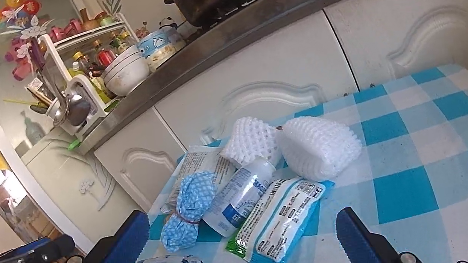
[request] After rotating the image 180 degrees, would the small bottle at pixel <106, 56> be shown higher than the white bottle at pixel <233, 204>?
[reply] No
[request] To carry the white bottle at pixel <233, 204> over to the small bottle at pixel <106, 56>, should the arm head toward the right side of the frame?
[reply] No
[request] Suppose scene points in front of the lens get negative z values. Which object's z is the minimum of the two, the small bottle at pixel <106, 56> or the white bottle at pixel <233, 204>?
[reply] The small bottle
